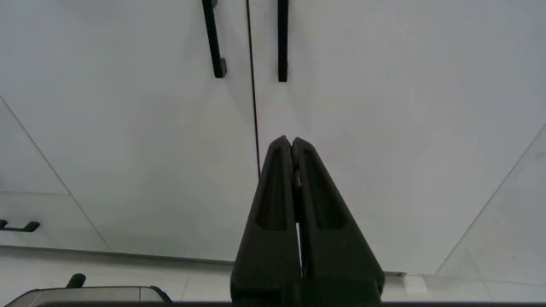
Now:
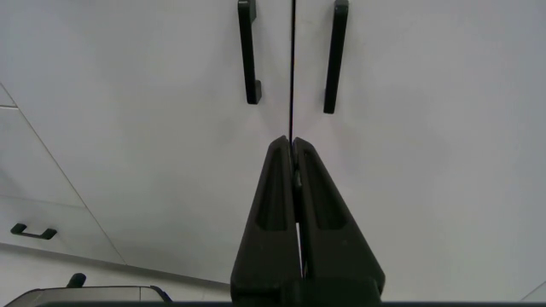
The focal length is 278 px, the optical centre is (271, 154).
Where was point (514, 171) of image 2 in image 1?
[438, 124]
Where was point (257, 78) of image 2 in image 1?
[221, 56]
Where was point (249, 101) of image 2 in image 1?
[216, 76]
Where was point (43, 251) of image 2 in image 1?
[25, 249]
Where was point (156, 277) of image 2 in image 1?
[141, 261]
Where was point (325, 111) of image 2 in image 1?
[280, 80]
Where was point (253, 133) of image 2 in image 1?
[222, 105]
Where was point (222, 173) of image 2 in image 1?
[197, 146]
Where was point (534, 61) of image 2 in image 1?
[435, 30]
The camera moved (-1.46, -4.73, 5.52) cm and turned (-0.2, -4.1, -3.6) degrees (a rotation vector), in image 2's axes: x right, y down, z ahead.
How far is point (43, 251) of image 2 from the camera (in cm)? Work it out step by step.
Match in image 1: (25, 249)
Lens distortion: small
With the camera's turn undone = (25, 249) rotated by (0.2, 4.1, 3.6) degrees = (54, 228)
Shift in y = 228 - 251 = -23 px
Pixels from centre = 228 - 154 = 74 px
Depth = (focal length * move down - pixels from centre * move ahead) / shift = (278 * (-4.73) - 74 * 5.52) / (-23) = (-1314.94 - 408.48) / (-23) = -1723.42 / (-23) = 74.9 cm
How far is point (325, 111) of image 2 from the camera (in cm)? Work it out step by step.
Match in image 1: (280, 80)
Lens distortion: small
With the camera's turn undone = (280, 80) rotated by (0.2, 4.1, 3.6) degrees = (305, 80)
Shift in y = 80 - 111 = -31 px
Pixels from centre = 80 - 154 = -74 px
Depth = (focal length * move down - pixels from centre * move ahead) / shift = (278 * (-4.73) - (-74) * 5.52) / (-31) = (-1314.94 - (-408.48)) / (-31) = -906.46 / (-31) = 29.2 cm
